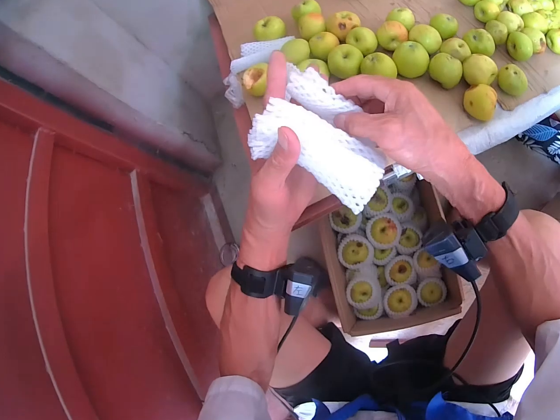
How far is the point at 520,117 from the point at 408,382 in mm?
516

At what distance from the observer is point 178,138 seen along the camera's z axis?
2.566 ft

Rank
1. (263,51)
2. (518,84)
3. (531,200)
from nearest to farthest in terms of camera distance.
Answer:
(518,84)
(263,51)
(531,200)

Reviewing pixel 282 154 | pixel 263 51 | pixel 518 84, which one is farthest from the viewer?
pixel 263 51

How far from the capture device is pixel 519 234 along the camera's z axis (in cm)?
17.5

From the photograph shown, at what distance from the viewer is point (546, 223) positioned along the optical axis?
0.210 meters

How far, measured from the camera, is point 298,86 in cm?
22.9

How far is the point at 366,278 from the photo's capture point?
23.22 inches

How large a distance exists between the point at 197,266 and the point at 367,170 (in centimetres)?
63.2

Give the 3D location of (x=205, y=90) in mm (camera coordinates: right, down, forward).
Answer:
(-330, -491, 1026)

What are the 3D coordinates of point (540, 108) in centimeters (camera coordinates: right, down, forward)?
(46.1, -20.4, 29.6)

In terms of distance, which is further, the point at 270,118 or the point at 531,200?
the point at 531,200

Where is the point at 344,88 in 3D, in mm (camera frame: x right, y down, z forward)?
(60, -123, 247)

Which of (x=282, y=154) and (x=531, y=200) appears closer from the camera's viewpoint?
(x=282, y=154)

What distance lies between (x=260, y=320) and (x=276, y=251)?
0.095 meters

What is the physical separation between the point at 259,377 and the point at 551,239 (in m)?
0.429

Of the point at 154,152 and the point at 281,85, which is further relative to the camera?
the point at 154,152

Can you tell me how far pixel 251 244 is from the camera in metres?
0.298

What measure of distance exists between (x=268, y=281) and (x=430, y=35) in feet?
1.596

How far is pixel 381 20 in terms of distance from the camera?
0.458 m

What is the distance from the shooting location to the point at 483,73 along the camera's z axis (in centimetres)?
30.8

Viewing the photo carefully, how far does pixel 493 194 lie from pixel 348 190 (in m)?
0.129

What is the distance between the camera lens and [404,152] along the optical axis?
0.202 meters
